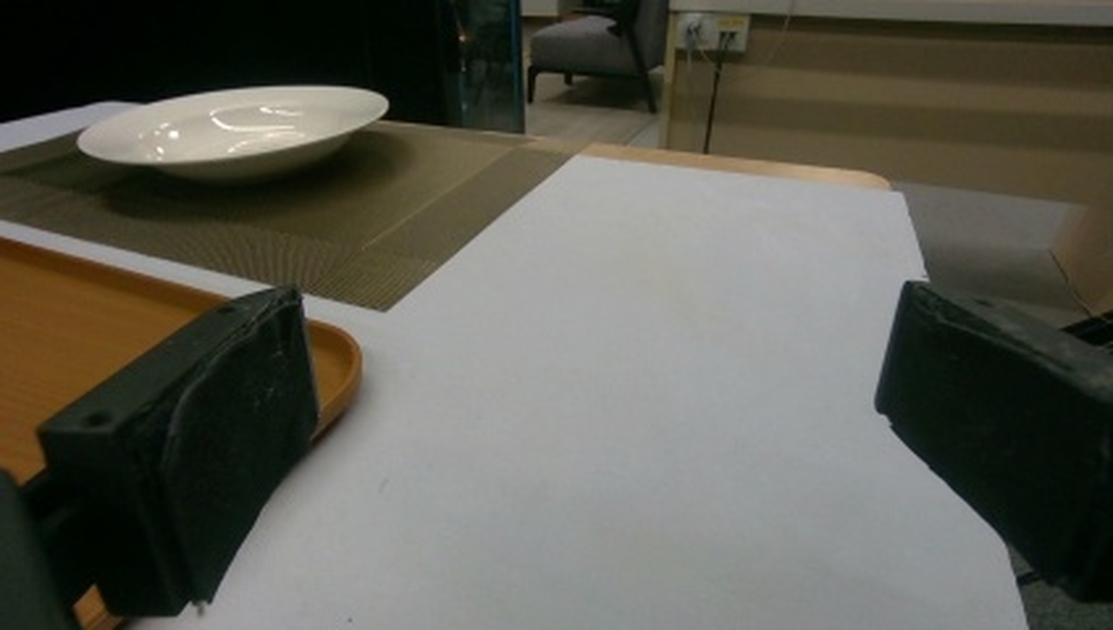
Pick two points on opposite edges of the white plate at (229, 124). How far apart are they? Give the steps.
Actual size ≈ 19.7 cm
Opposite edges: (82, 133), (355, 133)
Size in the image = 355 - 82 = 273 px
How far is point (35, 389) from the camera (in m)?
0.220
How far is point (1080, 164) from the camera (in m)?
1.265
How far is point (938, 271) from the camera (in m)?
1.701
